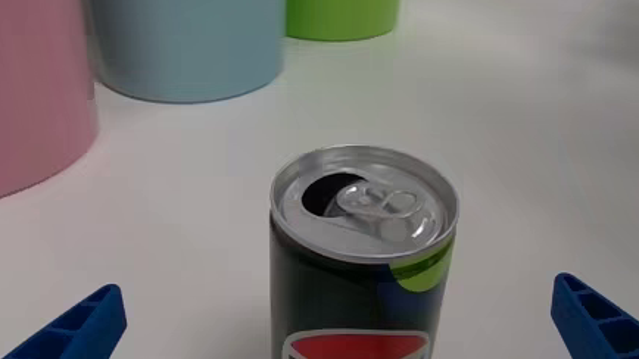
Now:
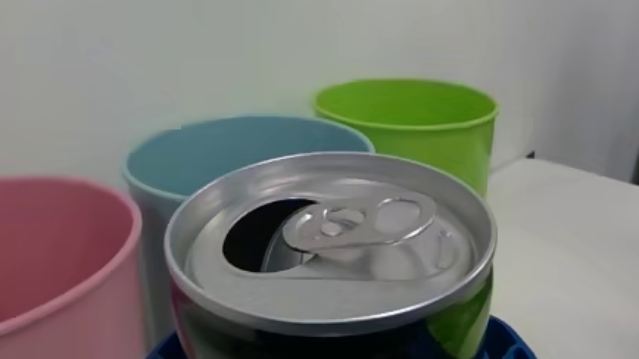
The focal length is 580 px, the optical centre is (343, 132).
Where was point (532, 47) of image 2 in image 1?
out of view
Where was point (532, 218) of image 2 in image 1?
out of view
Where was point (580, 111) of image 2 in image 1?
out of view
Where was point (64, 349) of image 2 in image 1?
out of view
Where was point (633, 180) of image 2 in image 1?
out of view
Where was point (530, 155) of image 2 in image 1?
out of view
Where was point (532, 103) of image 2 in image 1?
out of view
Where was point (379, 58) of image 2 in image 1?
out of view
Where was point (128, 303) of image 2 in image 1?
out of view
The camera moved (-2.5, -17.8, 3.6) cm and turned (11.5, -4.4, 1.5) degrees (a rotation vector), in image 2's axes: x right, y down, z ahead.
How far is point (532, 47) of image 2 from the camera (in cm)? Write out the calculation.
In image 1: out of view, so can't triangulate
Depth ≈ 90.8 cm
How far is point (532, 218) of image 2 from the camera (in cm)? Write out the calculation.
In image 1: out of view, so can't triangulate
Depth ≈ 77.2 cm
